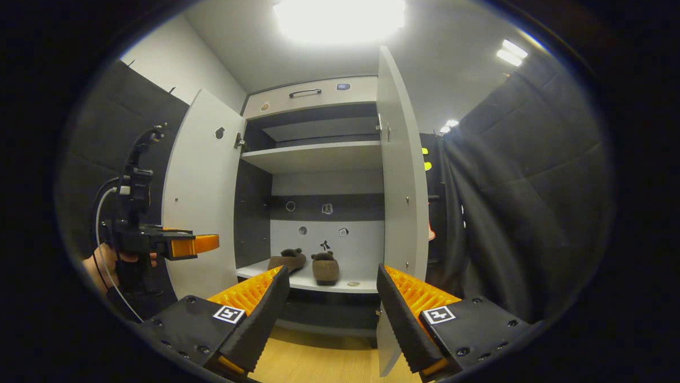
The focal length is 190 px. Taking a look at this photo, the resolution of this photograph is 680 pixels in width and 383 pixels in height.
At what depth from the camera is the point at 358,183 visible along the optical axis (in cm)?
79.3

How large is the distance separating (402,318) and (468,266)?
1227 millimetres

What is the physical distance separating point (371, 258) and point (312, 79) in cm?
90.9

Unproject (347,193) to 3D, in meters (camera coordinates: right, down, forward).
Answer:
(0.034, 0.008, 0.791)

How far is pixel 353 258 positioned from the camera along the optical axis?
717mm

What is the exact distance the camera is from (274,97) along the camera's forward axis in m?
0.66

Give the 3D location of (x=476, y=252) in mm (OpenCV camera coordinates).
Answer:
(848, 426, 829)

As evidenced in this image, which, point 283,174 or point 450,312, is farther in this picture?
point 283,174

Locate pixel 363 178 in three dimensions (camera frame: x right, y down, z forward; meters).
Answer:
(0.104, -0.062, 0.794)

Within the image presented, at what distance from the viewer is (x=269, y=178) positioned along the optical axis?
840 mm

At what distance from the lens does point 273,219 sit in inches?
31.90

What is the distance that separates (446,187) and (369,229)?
2.682 ft

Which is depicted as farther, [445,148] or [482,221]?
[445,148]

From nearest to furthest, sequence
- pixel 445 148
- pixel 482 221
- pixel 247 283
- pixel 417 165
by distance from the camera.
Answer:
pixel 247 283, pixel 417 165, pixel 482 221, pixel 445 148

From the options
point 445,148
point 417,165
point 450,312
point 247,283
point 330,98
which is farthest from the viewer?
point 445,148

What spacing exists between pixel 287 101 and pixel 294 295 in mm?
920

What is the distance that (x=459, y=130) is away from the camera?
44.23 inches

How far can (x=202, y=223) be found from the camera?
456mm

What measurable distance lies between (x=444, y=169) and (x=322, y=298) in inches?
50.65

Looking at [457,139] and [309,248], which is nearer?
[309,248]

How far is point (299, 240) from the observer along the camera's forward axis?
0.77 meters

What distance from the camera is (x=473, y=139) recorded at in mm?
966

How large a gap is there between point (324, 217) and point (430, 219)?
72.4cm
